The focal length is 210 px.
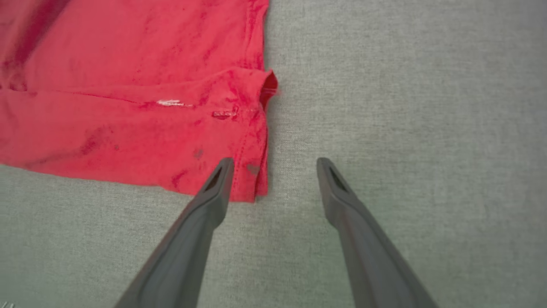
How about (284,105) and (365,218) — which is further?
(284,105)

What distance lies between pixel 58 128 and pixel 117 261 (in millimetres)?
117

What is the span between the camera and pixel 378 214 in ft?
0.41

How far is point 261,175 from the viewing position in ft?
0.44

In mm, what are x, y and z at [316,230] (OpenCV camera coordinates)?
(27, 50, 129)

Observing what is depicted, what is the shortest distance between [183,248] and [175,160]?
96 millimetres

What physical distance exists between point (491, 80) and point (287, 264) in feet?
0.59

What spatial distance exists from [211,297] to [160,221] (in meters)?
0.06

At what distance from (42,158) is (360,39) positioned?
0.27 metres

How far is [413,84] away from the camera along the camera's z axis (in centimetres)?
13.6

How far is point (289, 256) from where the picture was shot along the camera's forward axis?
5.10 inches

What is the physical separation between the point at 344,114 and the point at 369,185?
0.159 feet

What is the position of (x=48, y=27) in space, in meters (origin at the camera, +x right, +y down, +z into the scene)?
(-0.240, -0.131, 0.207)

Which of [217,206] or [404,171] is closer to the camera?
[217,206]

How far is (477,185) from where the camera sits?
120mm

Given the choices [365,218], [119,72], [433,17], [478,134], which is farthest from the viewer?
[119,72]

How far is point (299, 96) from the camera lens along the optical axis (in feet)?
0.47

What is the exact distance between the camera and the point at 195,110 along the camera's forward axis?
0.15 meters

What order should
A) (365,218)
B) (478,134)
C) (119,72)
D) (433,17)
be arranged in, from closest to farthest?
(365,218), (478,134), (433,17), (119,72)

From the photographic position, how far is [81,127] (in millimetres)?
159

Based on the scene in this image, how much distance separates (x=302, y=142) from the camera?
0.457 feet

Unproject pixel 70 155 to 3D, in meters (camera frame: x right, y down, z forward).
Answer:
(-0.162, 0.004, 0.161)

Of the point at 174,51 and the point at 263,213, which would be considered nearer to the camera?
the point at 263,213
